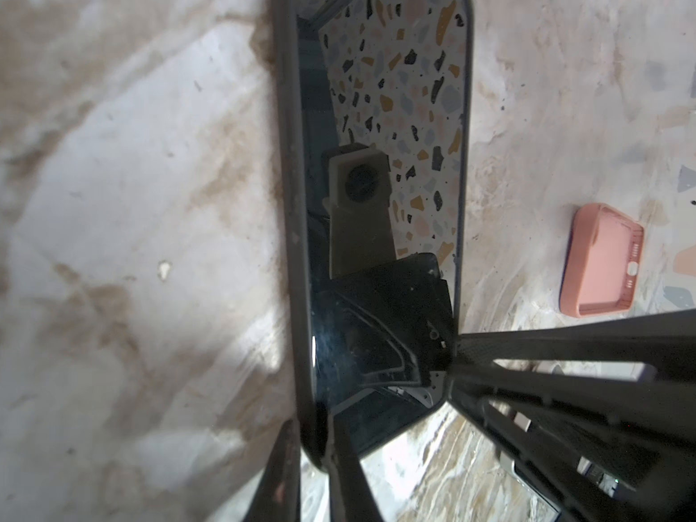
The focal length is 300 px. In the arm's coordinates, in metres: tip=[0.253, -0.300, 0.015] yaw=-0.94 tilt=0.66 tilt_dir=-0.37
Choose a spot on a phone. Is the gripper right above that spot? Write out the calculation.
Phone: pixel (373, 45)
Going straight down, the gripper lands at: (308, 437)
Gap right in the image ≈ 0.021 m
Gap up in the image ≈ 0.111 m
Image right, in the arm's axes = (cos(yaw), sin(yaw)) = (cos(-0.94), sin(-0.94)) = (0.590, -0.808)
Image up, in the arm's axes = (-sin(yaw), cos(yaw)) = (0.808, 0.590)
Move = gap right × image right + gap up × image up = 0.021 × (0.590, -0.808) + 0.111 × (0.808, 0.590) = (0.102, 0.049) m
Target = tip + move = (0.253, -0.300) + (0.102, 0.049) = (0.355, -0.251) m
Length of the move = √(0.102² + 0.049²) = 0.113 m
Lined up (within 0.02 m)? 0.113 ≥ 0.02, so no
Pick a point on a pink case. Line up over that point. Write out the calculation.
Pink case: pixel (603, 263)
Going straight down, the gripper lands at: (308, 437)
Gap right in the image ≈ 0.283 m
Gap up in the image ≈ 0.033 m
Image right, in the arm's axes = (cos(yaw), sin(yaw)) = (cos(-0.94), sin(-0.94)) = (0.590, -0.808)
Image up, in the arm's axes = (-sin(yaw), cos(yaw)) = (0.808, 0.590)
Move = gap right × image right + gap up × image up = 0.283 × (0.590, -0.808) + 0.033 × (0.808, 0.590) = (0.194, -0.209) m
Target = tip + move = (0.253, -0.300) + (0.194, -0.209) = (0.447, -0.509) m
Length of the move = √(0.194² + (-0.209)²) = 0.285 m
Already lined up (within 0.02 m)? 0.285 ≥ 0.02, so no
